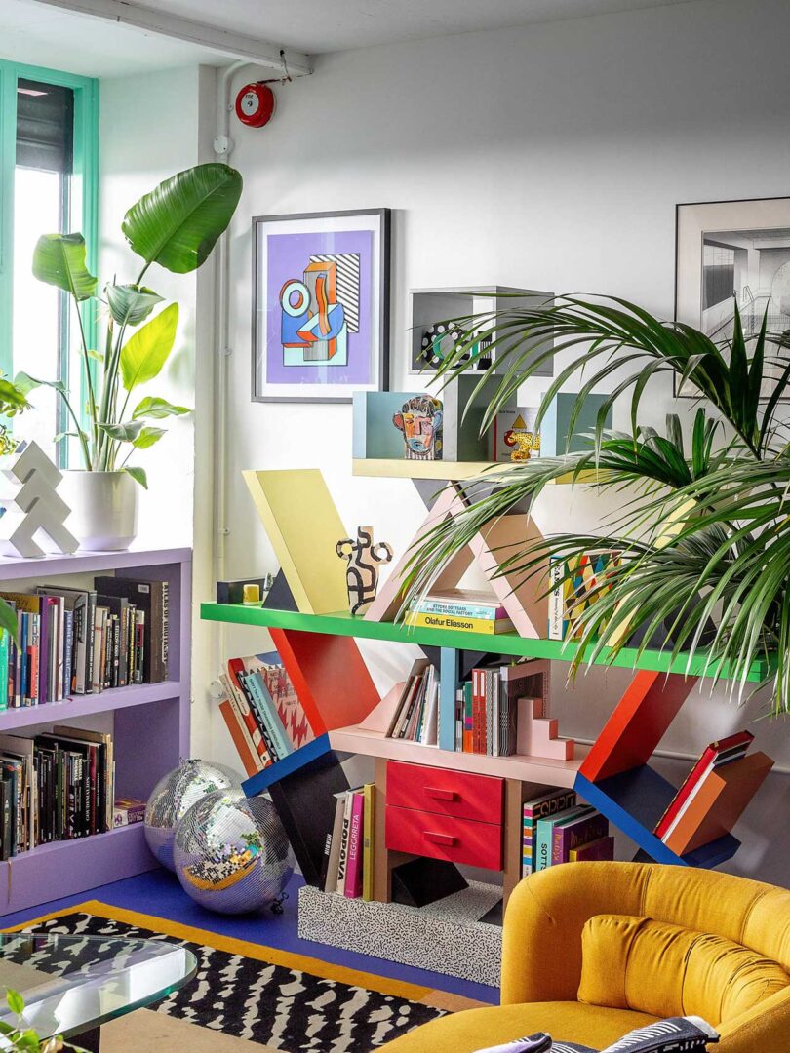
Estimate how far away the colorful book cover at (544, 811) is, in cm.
349.4
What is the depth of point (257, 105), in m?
4.379
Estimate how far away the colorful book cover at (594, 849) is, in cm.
353.9
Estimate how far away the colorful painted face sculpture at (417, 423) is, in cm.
353.1
